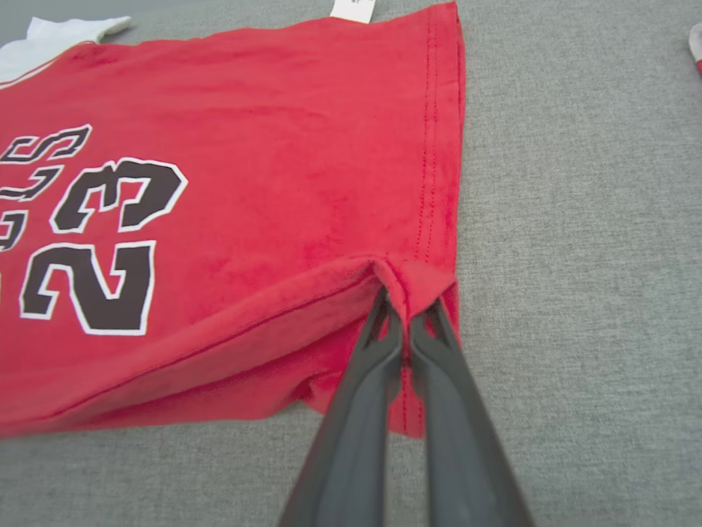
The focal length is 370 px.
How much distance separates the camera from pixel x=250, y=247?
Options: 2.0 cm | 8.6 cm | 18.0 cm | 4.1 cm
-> 18.0 cm
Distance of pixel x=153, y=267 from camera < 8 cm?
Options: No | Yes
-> No
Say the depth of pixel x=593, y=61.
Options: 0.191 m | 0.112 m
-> 0.191 m
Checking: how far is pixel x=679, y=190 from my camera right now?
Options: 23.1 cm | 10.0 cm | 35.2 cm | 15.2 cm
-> 15.2 cm
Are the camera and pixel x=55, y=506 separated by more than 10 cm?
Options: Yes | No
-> Yes
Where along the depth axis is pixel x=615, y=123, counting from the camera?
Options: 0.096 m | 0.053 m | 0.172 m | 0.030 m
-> 0.172 m
